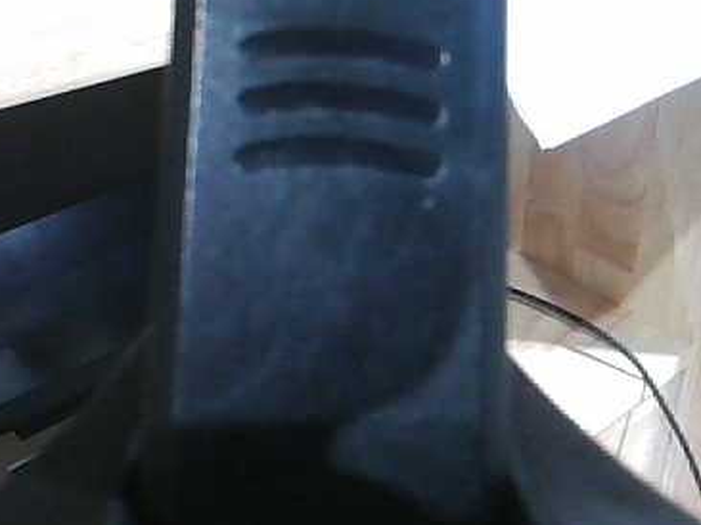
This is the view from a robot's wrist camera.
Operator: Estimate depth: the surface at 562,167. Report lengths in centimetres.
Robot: 75.0 cm.
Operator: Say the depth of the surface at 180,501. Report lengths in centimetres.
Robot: Somewhere near 8.1 cm.
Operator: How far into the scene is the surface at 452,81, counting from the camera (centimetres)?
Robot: Close to 8.8 cm.
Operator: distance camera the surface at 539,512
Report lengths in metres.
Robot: It's roughly 0.075 m from the lens.
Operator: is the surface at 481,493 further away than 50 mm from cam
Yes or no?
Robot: Yes
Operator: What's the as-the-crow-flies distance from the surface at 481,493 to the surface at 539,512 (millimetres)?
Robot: Just about 8 mm.
